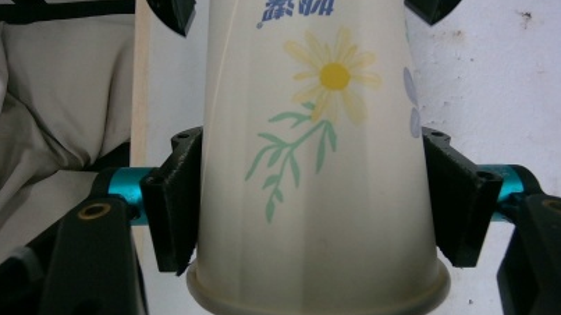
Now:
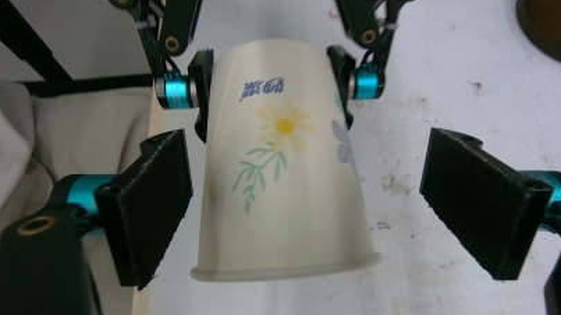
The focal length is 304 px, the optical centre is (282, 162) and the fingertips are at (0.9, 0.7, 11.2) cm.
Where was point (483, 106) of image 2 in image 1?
[530, 42]
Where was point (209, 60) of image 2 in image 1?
out of view
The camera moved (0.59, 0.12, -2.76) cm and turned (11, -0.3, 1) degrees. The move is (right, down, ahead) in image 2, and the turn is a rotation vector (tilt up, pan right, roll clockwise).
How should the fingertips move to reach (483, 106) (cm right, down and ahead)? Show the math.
Same point in image 1: (530, 42)
Lens distortion: small
With the camera's turn undone = (530, 42) rotated by (-11, 0.3, -1) degrees = (517, 101)
Parallax in x = 517 - 483 = 34 px
Pixels from centre = 517 - 282 = 235 px
Depth = (focal length × move right - pixels from centre × move ahead) / parallax = (304 × 0.59 - 235 × (-2.76)) / 34 = (179.36 - (-648.6)) / 34 = 827.96 / 34 = 24.4 cm
Right of the camera ≈ 16.4 cm
Down from the camera ≈ -4.5 cm
Offset = (right, down, depth) - fingertips = (16.4, -4.5, 24.4) - (0.9, 0.7, 11.2) = (15.5, -5.2, 13.2) cm
If I closed now, would that point be between the fingertips? no
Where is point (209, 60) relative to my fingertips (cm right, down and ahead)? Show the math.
Same point in image 1: out of view, so can't triangulate
Depth by eye ≈ 14.5 cm
Right of the camera = (x - centre x) × depth / focal length = (209 - 282) × 14.5 / 304 = -3.5 cm
Down from the camera = (y - centre y) × depth / focal length = (60 - 162) × 14.5 / 304 = -4.9 cm
Offset = (right, down, depth) - fingertips = (-3.5, -4.9, 14.5) - (0.9, 0.7, 11.2) = (-4.4, -5.6, 3.3) cm
If I closed now, would that point be between the fingertips? no
